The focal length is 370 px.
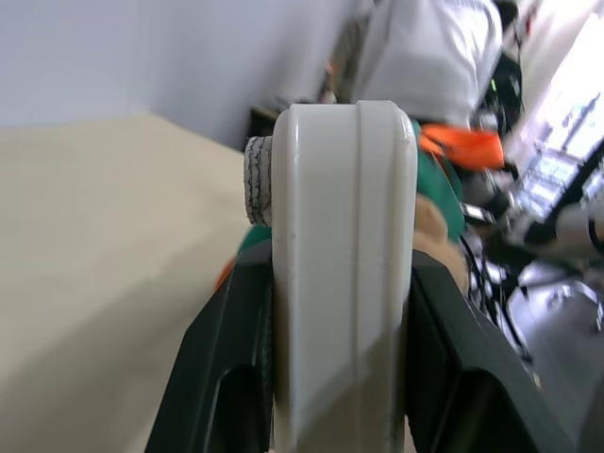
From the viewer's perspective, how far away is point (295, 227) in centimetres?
6.9

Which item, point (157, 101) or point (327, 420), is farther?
point (157, 101)

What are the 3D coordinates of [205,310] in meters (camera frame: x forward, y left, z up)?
(0.066, 0.017, -0.015)

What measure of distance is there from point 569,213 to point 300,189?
45.3 cm

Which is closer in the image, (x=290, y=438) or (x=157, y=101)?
(x=290, y=438)

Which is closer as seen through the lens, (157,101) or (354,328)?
(354,328)

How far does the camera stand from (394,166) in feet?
0.224

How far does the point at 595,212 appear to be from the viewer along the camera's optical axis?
39.0cm

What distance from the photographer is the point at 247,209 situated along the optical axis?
0.082 m

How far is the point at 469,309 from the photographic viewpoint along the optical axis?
2.51 inches

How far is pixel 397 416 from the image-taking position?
6.9 cm

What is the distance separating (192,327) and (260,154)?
0.039 metres

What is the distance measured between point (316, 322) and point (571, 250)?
44.3cm

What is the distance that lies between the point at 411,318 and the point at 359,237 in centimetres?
1.9

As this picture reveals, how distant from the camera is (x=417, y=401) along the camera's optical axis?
6.6cm

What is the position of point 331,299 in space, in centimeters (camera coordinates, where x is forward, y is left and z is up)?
(6.8, -0.5, -1.3)

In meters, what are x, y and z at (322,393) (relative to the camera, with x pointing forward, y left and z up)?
(0.069, -0.004, -0.031)

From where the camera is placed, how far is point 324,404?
69 millimetres

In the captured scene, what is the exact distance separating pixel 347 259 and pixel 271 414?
3.2 centimetres

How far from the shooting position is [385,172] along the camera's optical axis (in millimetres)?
68

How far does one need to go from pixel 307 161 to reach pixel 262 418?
45mm
